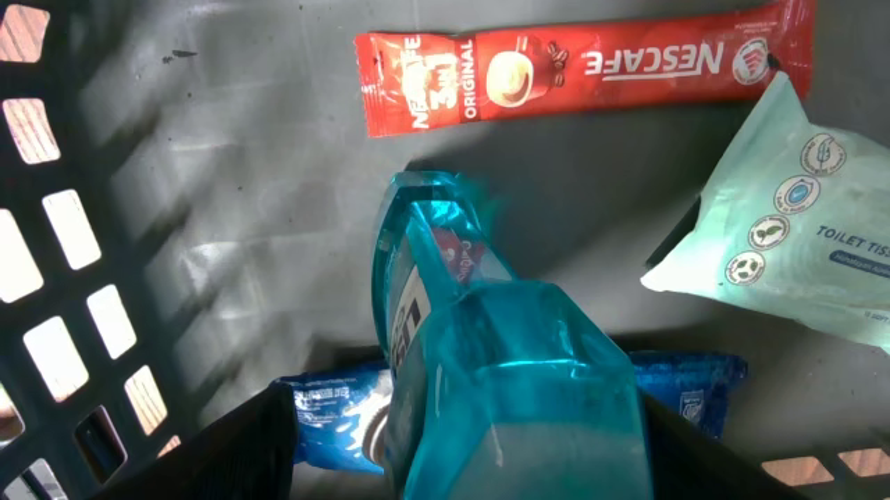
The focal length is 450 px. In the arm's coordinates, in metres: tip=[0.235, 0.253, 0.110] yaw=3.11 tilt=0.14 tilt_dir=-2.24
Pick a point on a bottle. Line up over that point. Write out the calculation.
Bottle: at (515, 425)
Where the gripper would land: (427, 255)
Offset right in the picture ≈ 0.008 m
Offset up in the picture ≈ 0.020 m, after correcting for the viewing angle (in raw pixels, the point is below the landing spot)
Picture right, in the arm's axes = (cos(yaw), sin(yaw)) = (cos(3.11), sin(3.11)) = (-1.000, 0.032)
Picture up, in the arm's axes = (-sin(yaw), cos(yaw)) = (-0.032, -1.000)
Move = offset right × picture right + offset up × picture up = 0.008 × (-1.000, 0.032) + 0.020 × (-0.032, -1.000) = (-0.009, -0.020) m
New position = tip + move = (0.235, 0.253) + (-0.009, -0.020) = (0.226, 0.233) m
Distance to move = √((-0.009)² + (-0.020)²) = 0.022 m
Lined up already (within 0.02 m)? 0.022 ≥ 0.02, so no
